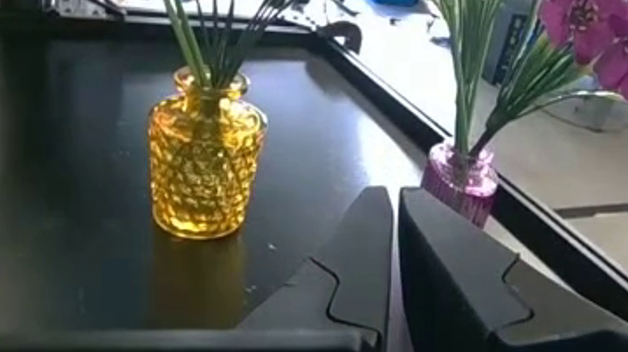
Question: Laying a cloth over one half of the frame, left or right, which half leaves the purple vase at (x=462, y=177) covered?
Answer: right

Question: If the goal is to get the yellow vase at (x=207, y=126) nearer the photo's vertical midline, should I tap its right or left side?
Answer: left

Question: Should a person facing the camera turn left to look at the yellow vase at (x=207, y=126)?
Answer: no

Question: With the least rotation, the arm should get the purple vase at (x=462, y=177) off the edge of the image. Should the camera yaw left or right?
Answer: left

